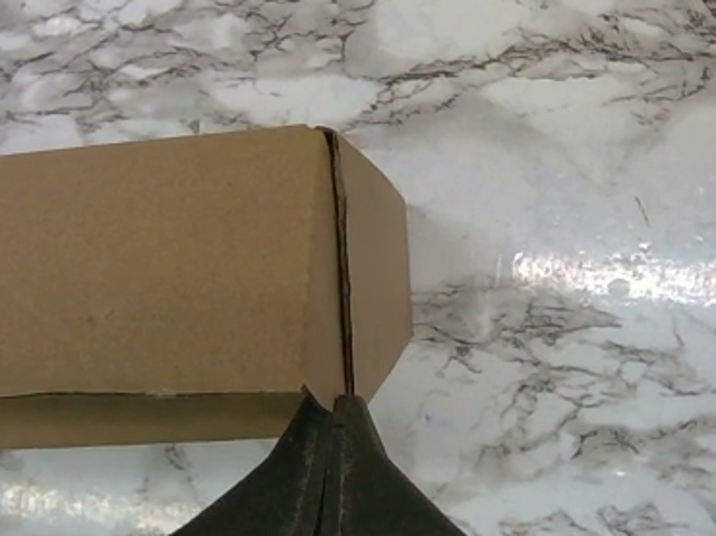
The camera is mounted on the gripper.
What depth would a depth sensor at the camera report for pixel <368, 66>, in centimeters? approx. 34.6 centimetres
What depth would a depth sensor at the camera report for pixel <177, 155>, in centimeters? approx. 15.9 centimetres
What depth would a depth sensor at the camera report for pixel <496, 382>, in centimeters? approx. 32.4 centimetres
